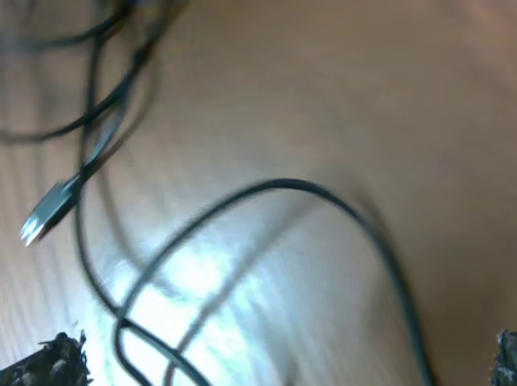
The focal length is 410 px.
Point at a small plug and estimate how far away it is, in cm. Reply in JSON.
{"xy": [60, 201], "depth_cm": 24.7}
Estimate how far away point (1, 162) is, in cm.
26.2
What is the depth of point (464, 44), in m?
0.199
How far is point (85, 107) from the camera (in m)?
0.250
